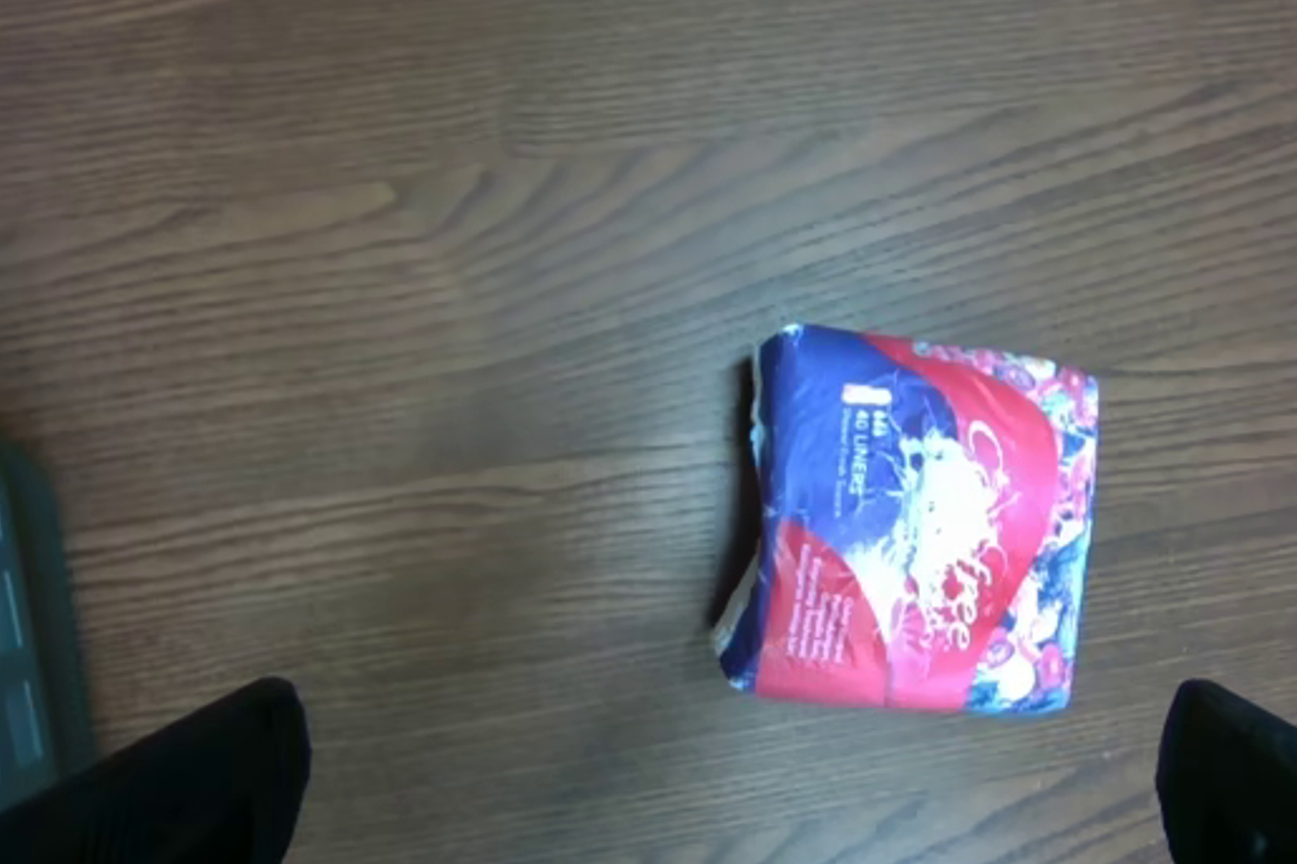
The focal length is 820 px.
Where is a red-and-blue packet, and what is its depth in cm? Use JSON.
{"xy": [907, 598], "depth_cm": 28.0}
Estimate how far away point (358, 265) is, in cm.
33.3
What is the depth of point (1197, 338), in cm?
36.0
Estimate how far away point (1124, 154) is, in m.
0.363
